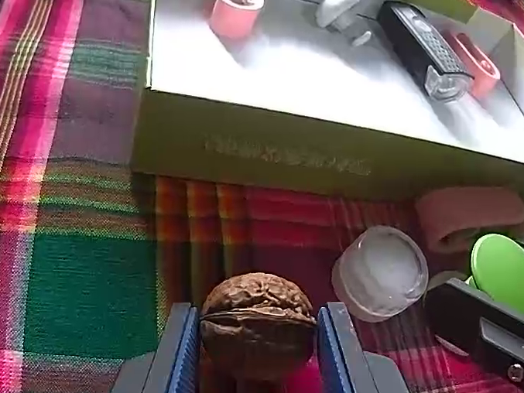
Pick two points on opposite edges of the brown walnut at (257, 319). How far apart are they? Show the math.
Real size ~ 2.8 cm
Opposite edges: (257, 272), (257, 381)
Apparent size = 381 - 272 = 109 px
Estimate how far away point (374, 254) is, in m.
0.142
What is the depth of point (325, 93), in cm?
21.0
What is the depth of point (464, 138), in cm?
22.8
